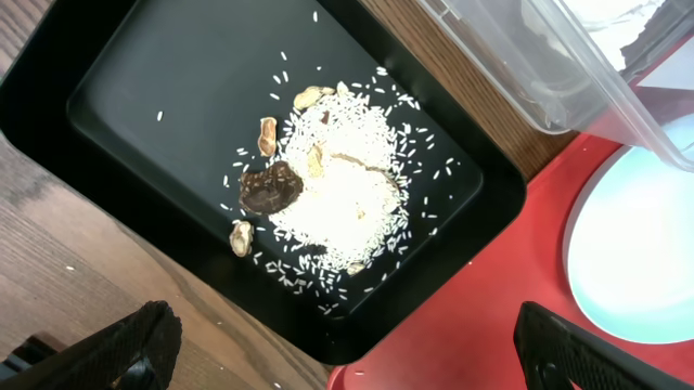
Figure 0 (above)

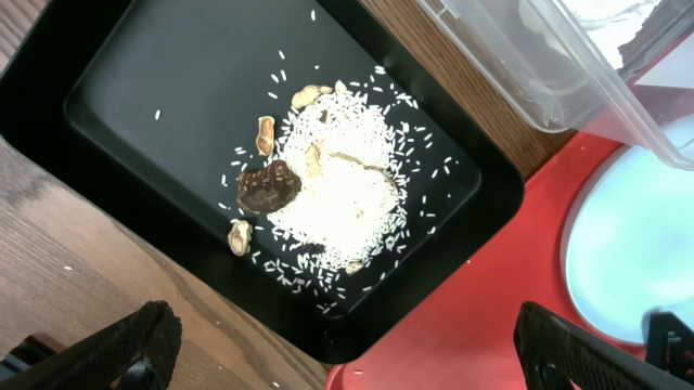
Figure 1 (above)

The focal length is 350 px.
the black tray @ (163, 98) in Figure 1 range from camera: 22.7 cm.
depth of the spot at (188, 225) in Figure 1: 24.8 cm.
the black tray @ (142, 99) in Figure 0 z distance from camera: 22.7 cm.
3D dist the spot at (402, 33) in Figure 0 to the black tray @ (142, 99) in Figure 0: 17.3 cm.
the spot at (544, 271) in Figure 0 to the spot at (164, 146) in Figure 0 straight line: 29.9 cm.
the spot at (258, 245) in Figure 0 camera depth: 26.0 cm.
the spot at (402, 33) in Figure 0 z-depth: 22.4 cm.
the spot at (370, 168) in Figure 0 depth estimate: 24.2 cm.
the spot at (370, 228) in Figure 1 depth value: 25.8 cm.
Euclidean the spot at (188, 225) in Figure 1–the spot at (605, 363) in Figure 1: 24.5 cm.
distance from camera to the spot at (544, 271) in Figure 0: 27.9 cm.
